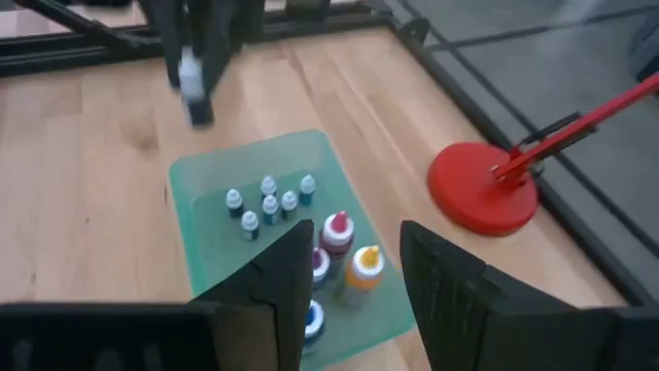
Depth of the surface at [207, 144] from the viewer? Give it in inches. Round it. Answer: About 19 inches
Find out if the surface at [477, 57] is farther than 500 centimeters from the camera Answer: Nope
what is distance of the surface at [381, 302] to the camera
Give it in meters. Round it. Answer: About 0.37 meters
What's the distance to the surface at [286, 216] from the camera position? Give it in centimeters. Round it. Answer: About 42 centimeters
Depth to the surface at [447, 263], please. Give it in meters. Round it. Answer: About 0.08 meters
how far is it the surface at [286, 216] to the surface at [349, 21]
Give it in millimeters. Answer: About 466 millimeters
